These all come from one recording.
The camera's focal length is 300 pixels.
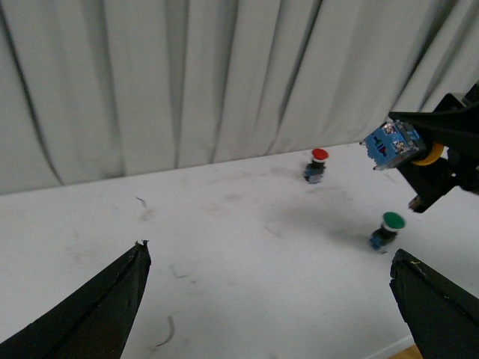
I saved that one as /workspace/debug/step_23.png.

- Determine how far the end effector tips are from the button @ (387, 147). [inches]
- 7.2 inches
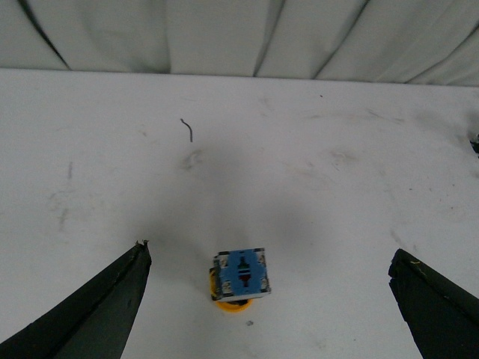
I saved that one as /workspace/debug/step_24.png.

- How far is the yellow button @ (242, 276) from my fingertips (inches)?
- 3.9 inches
